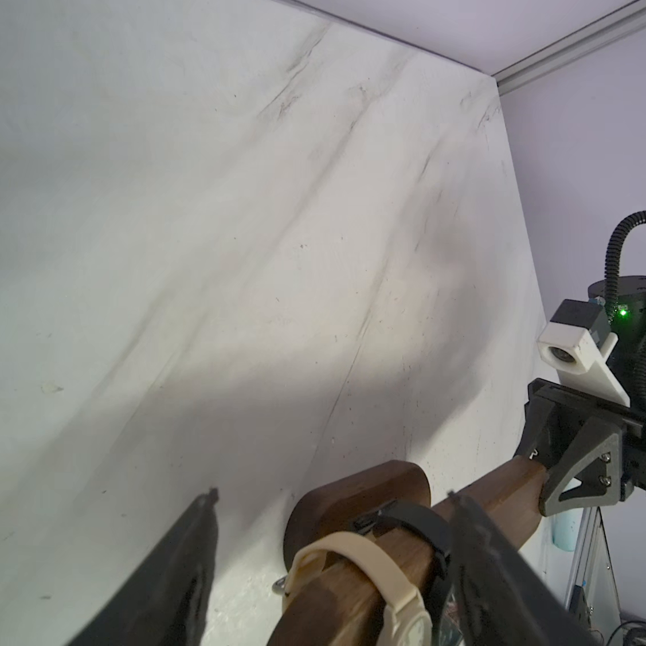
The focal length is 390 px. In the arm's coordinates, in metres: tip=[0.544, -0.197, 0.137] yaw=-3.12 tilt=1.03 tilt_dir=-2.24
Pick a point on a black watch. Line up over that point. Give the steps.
Black watch: pixel (399, 513)
Spot straight below the gripper: (152, 466)
Error right in the picture ~ 0.093 m
Error up in the picture ~ -0.023 m
Picture right, in the arm's axes = (cos(yaw), sin(yaw)) = (cos(-3.12), sin(-3.12)) = (-1.000, -0.022)
Picture up, in the arm's axes = (-sin(yaw), cos(yaw)) = (0.022, -1.000)
Move = error right * picture right + error up * picture up = 0.093 * (-1.000, -0.022) + (-0.023) * (0.022, -1.000) = (-0.094, 0.021) m
New position = tip + move = (0.544, -0.197) + (-0.094, 0.021) = (0.450, -0.176) m
Distance to move = sqrt((-0.094)**2 + 0.021**2) = 0.096 m
Already lined up (within 0.02 m)? 0.096 >= 0.02, so no
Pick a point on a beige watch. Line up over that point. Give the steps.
Beige watch: pixel (407, 623)
Spot straight below the gripper: (152, 466)
Error right in the picture ~ 0.053 m
Error up in the picture ~ -0.044 m
Picture right, in the arm's axes = (cos(yaw), sin(yaw)) = (cos(-3.12), sin(-3.12)) = (-1.000, -0.022)
Picture up, in the arm's axes = (-sin(yaw), cos(yaw)) = (0.022, -1.000)
Move = error right * picture right + error up * picture up = 0.053 * (-1.000, -0.022) + (-0.044) * (0.022, -1.000) = (-0.054, 0.043) m
New position = tip + move = (0.544, -0.197) + (-0.054, 0.043) = (0.490, -0.154) m
Distance to move = sqrt((-0.054)**2 + 0.043**2) = 0.069 m
Already lined up (within 0.02 m)? 0.069 >= 0.02, so no
